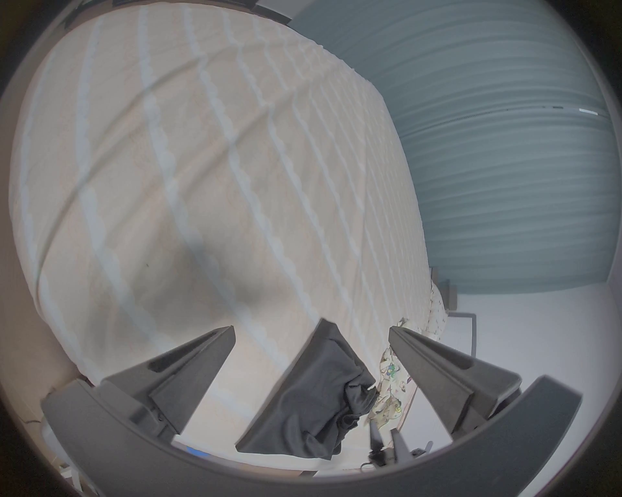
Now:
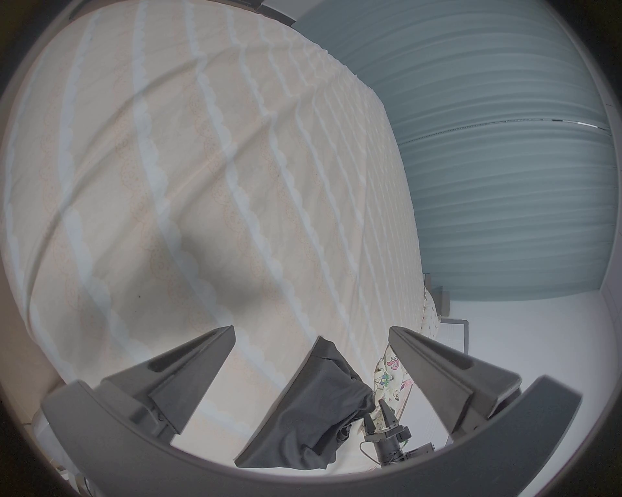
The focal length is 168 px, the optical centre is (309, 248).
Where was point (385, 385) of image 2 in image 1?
[392, 376]
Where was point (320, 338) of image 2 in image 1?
[322, 320]
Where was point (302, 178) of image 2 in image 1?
[301, 164]
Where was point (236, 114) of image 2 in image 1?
[236, 105]
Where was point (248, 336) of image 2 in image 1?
[250, 312]
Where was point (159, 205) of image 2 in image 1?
[167, 184]
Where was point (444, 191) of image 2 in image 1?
[448, 182]
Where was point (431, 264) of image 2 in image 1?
[437, 257]
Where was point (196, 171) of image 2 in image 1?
[202, 154]
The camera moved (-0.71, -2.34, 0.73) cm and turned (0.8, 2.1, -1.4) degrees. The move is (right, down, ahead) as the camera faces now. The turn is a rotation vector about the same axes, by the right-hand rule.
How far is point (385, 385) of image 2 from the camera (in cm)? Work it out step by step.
Same point in image 1: (392, 376)
Lens distortion: too large to triangulate
Depth by eye ≈ 40.9 cm
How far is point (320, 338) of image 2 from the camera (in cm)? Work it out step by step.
Same point in image 1: (322, 320)
Lens distortion: too large to triangulate
Depth by eye ≈ 23.6 cm
